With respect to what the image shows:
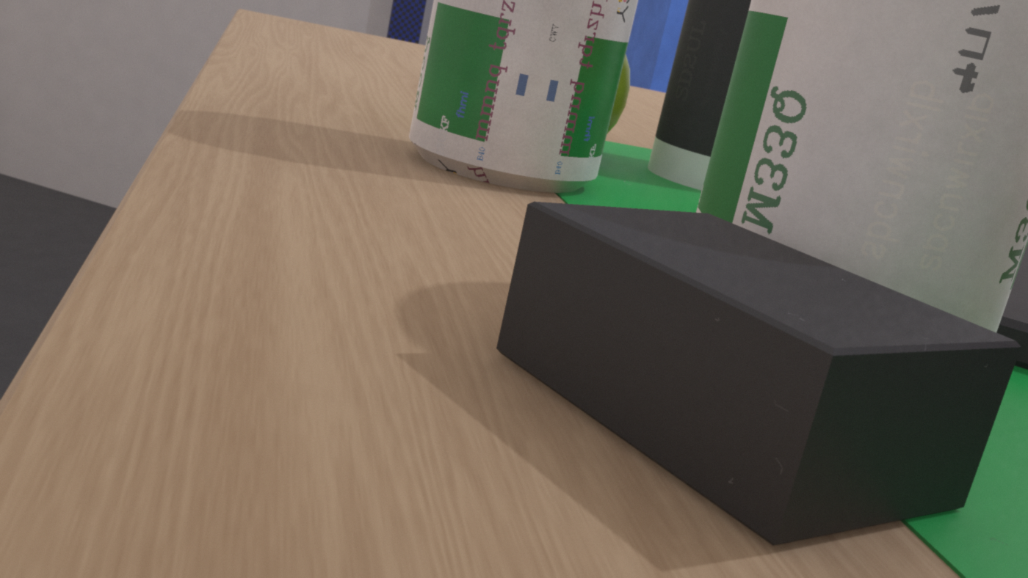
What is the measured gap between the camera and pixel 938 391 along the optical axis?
169 millimetres

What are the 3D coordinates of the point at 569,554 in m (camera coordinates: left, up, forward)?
(-0.007, -0.036, 0.146)

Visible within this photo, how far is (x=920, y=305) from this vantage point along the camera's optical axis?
18.9 cm

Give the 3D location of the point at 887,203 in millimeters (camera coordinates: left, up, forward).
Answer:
(-76, 17, 221)

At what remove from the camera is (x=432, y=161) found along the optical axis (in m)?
0.40

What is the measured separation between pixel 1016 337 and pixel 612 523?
7.05 inches

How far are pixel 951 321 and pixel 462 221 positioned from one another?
16.9 centimetres

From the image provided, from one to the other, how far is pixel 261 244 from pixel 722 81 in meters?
0.27

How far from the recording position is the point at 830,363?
150 millimetres

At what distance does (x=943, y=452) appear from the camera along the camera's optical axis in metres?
0.18

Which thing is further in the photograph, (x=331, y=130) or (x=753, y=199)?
(x=331, y=130)

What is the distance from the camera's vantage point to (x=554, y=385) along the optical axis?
0.20 meters

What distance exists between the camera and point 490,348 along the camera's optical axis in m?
0.22

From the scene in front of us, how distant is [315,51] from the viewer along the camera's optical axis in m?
0.70

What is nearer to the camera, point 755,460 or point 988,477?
point 755,460

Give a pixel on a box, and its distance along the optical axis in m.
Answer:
(755, 367), 0.161 m

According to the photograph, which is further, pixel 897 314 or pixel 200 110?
pixel 200 110

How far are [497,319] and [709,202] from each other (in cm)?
5.8
